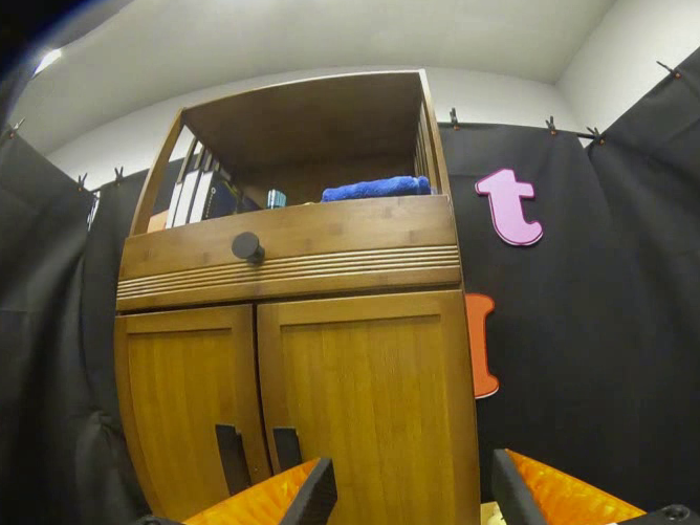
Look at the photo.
[request] which is deeper the tall honey-brown wooden shoe cabinet at (300, 348) or the soft blue cloth at (374, 188)
[reply] The soft blue cloth.
[request] which is deeper the point at (335, 79) or the point at (241, 439)
[reply] The point at (335, 79).
[request] which is deeper the point at (592, 242) or the point at (614, 393)
[reply] The point at (592, 242).
[request] which is deeper the point at (370, 220) or the point at (603, 254)
[reply] The point at (603, 254).
[request] what depth is the point at (160, 225) at
[reply] 71.5cm.
[request] For the log: distance between the soft blue cloth at (374, 188) and the tall honey-brown wooden shoe cabinet at (300, 348)?
[reply] 31.1cm.
